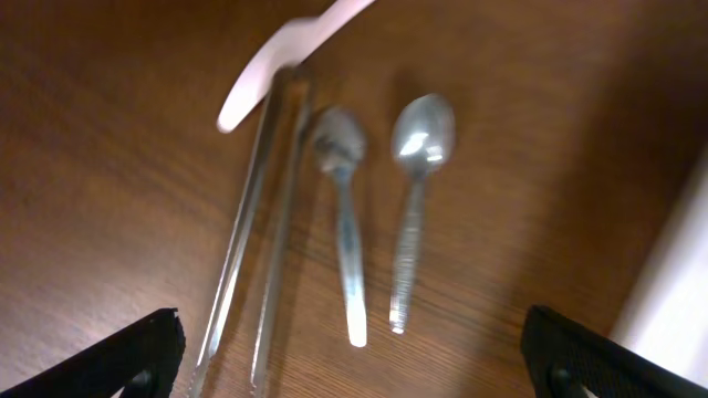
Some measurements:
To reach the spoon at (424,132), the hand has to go right.
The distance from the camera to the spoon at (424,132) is 0.176 metres.
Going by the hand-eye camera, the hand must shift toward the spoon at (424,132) up.
